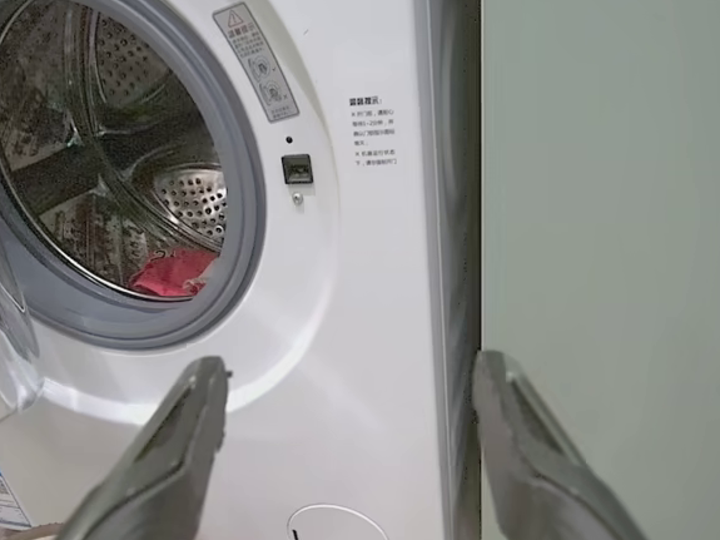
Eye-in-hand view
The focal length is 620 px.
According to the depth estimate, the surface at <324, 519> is 622 mm from the camera.
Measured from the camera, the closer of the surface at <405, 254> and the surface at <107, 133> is the surface at <405, 254>.
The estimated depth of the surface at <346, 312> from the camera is 497 mm.
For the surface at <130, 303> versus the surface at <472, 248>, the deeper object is the surface at <130, 303>.
